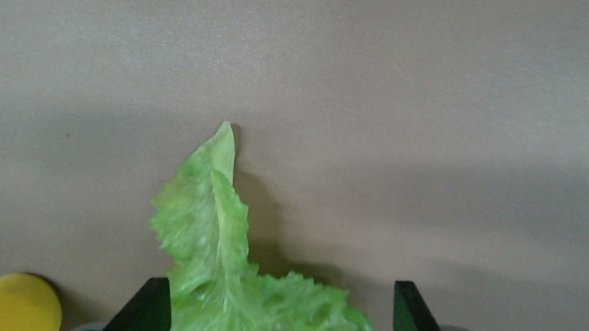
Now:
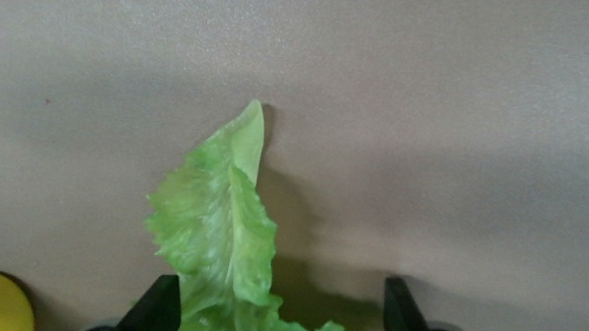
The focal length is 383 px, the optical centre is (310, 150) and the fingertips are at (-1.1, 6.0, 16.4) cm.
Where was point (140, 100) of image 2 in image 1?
[141, 130]
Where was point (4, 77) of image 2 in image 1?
[32, 119]
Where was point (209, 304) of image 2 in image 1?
[205, 281]
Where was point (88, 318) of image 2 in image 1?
[104, 306]
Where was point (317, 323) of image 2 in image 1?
[282, 272]
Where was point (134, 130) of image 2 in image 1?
[137, 153]
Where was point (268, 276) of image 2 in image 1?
[245, 245]
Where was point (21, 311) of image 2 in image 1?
[50, 305]
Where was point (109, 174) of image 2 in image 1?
[118, 188]
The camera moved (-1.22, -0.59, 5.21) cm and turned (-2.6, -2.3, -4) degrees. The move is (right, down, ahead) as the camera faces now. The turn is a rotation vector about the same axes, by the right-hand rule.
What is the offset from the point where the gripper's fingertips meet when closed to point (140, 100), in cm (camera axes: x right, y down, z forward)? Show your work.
In image 1: (141, 130)
Lens distortion: small
Corrected for the turn = (141, 130) rotated by (2.6, 2.3, 4) degrees = (161, 102)
Shift in x = 161 - 140 = 21 px
Pixels from centre = 161 - 310 = -149 px
Depth = (focal length × move right - pixels from centre × move ahead) / shift = (383 × (-1.22) - (-149) × 5.21) / 21 = (-467.26 - (-776.29)) / 21 = 309.03 / 21 = 14.7 cm
Right of the camera = (x - centre x) × depth / focal length = (140 - 310) × 14.7 / 383 = -6.5 cm
Down from the camera = (y - centre y) × depth / focal length = (100 - 150) × 14.7 / 383 = -1.9 cm
From the fingertips = (right, down, depth) - fingertips = (-6.5, -1.9, 14.7) - (-1.1, 6.0, 16.4) = (-5.4, -7.9, -1.7) cm
Between the fingers? no
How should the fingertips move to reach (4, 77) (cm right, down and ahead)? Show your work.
In image 1: (32, 119)
Lens distortion: small
Corrected for the turn = (32, 119) rotated by (2.6, 2.3, 4) degrees = (57, 84)
Shift in x = 57 - 4 = 53 px
Pixels from centre = 57 - 310 = -253 px
Depth = (focal length × move right - pixels from centre × move ahead) / shift = (383 × (-1.22) - (-253) × 5.21) / 53 = (-467.26 - (-1318.13)) / 53 = 850.87 / 53 = 16.1 cm
Right of the camera = (x - centre x) × depth / focal length = (4 - 310) × 16.1 / 383 = -12.9 cm
Down from the camera = (y - centre y) × depth / focal length = (77 - 150) × 16.1 / 383 = -3.1 cm
From the fingertips = (right, down, depth) - fingertips = (-12.9, -3.1, 16.1) - (-1.1, 6.0, 16.4) = (-11.8, -9.1, -0.3) cm
Between the fingers? no
